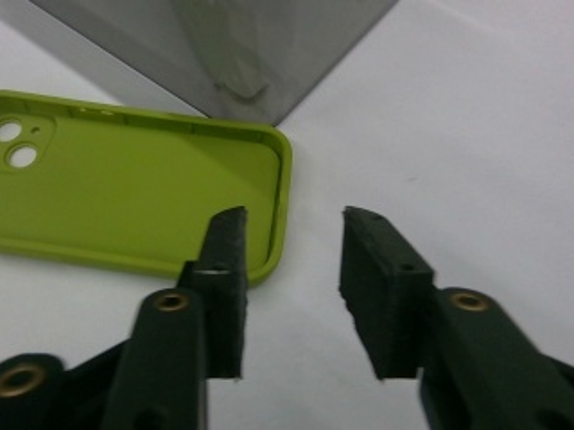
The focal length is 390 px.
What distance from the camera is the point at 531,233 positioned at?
181mm

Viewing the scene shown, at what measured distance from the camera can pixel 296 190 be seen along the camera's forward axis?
18.0 centimetres

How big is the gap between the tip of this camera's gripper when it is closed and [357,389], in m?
0.070

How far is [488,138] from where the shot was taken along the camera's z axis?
20.4 cm

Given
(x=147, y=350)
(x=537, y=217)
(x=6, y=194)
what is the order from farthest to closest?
(x=537, y=217) → (x=6, y=194) → (x=147, y=350)

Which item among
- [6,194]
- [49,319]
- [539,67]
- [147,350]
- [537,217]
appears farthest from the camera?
[539,67]

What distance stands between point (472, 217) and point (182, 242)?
0.130m

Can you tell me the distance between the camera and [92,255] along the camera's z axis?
0.148 m

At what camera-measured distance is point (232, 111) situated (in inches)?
7.21

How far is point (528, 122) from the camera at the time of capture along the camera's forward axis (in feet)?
0.693

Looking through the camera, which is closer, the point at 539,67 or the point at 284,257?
the point at 284,257

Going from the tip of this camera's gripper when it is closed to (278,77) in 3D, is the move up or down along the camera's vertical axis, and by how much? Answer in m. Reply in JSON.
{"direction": "up", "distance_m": 0.064}

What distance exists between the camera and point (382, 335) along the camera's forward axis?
0.080 metres

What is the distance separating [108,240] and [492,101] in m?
0.207

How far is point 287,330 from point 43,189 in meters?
0.124

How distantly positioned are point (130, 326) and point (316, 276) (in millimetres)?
77

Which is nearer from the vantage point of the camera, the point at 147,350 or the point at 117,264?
the point at 147,350

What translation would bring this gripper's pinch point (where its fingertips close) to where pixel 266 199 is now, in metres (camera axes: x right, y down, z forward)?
(-0.011, -0.013, 0.063)

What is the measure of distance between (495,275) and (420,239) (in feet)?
0.110

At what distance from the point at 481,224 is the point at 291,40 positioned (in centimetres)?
11.6

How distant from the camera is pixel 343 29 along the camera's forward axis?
19.1cm

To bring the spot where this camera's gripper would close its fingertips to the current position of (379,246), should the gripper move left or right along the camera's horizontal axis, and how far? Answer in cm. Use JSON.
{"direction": "right", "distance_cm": 1.8}

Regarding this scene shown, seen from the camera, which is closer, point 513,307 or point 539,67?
point 513,307

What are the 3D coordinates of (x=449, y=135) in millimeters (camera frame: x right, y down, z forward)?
(82, -41, 203)

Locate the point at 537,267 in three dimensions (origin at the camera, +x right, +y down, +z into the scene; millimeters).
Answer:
(107, 23, 174)

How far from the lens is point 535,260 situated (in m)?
0.175

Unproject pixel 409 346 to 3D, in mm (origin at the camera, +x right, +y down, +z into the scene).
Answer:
(24, 26, 79)
